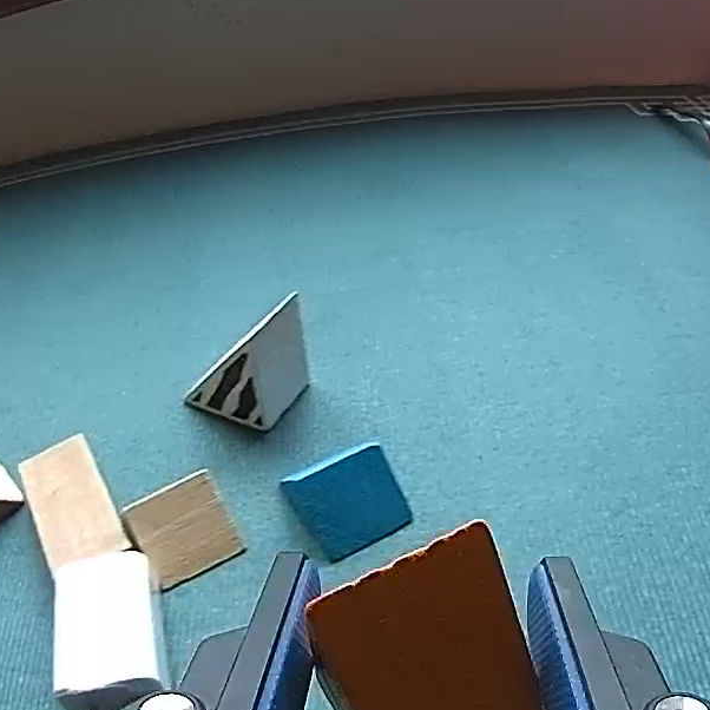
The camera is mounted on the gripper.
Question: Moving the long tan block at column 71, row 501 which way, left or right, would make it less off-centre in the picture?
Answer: right

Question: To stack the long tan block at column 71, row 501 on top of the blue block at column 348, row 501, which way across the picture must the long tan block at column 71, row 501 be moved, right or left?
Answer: right

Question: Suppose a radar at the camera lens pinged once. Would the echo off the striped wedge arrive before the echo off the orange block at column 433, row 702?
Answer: no

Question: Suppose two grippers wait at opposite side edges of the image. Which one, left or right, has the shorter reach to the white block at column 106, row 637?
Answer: left

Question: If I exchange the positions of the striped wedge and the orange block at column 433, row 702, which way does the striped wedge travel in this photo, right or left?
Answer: right

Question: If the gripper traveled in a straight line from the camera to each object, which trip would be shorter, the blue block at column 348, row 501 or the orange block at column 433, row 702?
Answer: the orange block

